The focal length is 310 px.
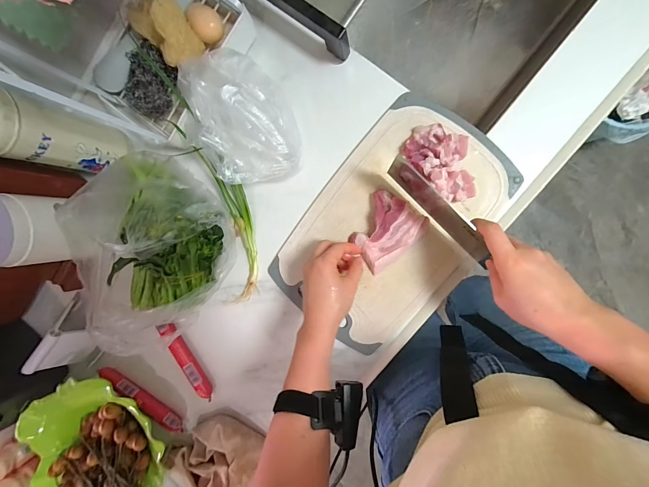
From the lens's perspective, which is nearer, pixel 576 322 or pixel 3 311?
pixel 576 322

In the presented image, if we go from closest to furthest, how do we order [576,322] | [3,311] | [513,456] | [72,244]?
1. [513,456]
2. [576,322]
3. [72,244]
4. [3,311]

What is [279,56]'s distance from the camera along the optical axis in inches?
17.30

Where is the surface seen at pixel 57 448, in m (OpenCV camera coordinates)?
(-0.462, 0.355, 0.533)

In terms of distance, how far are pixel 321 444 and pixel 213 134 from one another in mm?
375

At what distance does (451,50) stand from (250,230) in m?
0.545

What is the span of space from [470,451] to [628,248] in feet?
4.339

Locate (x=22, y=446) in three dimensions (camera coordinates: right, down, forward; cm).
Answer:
(-51.4, 34.5, 52.5)

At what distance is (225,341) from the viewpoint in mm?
493

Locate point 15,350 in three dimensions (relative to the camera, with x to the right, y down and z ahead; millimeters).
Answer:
(-579, 200, 579)

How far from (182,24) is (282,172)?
208mm

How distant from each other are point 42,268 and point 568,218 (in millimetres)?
1492

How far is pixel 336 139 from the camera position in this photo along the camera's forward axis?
454mm

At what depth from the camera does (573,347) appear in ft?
0.876

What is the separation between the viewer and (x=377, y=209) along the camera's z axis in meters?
0.409

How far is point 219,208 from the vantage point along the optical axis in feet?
1.377

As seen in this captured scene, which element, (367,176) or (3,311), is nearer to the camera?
(367,176)

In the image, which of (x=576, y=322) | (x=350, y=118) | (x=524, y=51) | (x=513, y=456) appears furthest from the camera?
(x=524, y=51)

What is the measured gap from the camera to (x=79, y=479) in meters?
0.494

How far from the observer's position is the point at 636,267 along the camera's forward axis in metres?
1.089

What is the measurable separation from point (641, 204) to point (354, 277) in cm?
127.6

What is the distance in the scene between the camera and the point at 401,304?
0.431 meters

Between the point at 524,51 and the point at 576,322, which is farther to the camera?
the point at 524,51
